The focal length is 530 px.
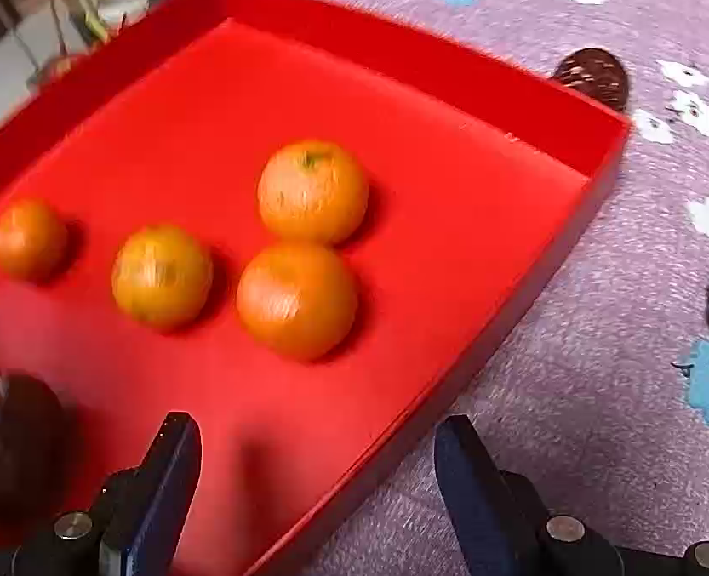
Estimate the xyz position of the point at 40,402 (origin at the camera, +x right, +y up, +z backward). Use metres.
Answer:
(-0.097, -0.036, -0.139)

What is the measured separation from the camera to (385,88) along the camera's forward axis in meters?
0.215

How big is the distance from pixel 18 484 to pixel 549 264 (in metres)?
0.171

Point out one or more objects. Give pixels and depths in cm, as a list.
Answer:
- red tray (494, 102): 18.3 cm
- dark brown fruit (17, 442): 12.8 cm

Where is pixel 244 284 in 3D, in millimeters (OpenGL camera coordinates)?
(-31, 1, -144)

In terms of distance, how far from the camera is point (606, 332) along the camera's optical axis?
0.478 ft

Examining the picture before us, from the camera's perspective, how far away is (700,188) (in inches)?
6.57

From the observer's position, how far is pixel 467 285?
0.161 metres

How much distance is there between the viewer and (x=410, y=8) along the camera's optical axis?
0.262 meters

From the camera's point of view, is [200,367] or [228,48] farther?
[228,48]

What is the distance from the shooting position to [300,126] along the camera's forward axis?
0.210 metres

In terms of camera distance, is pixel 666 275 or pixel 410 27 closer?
pixel 666 275

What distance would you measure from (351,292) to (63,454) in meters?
0.109

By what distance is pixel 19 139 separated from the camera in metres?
0.211

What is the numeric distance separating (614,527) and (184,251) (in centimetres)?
14.6

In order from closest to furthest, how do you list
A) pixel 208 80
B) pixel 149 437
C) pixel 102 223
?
pixel 149 437 < pixel 102 223 < pixel 208 80

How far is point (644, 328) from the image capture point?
144 millimetres

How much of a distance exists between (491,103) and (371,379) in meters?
0.113
